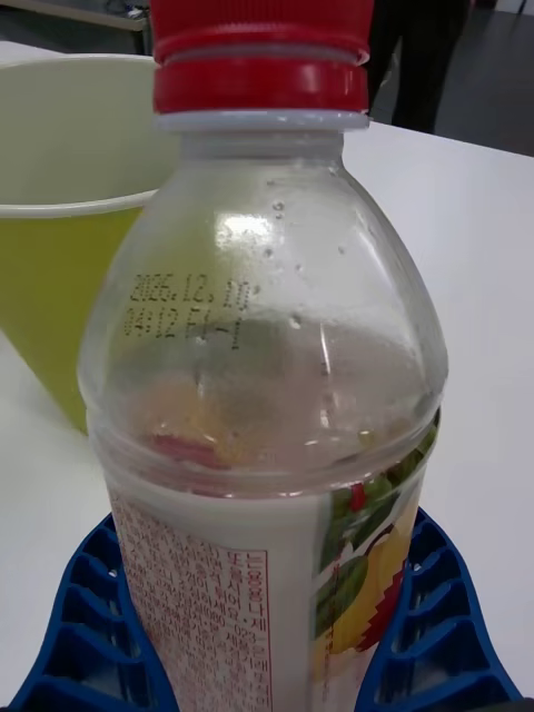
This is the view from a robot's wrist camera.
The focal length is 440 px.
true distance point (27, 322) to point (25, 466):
16.3 cm
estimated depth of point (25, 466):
34.3 cm
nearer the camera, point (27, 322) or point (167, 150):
Point (27, 322)
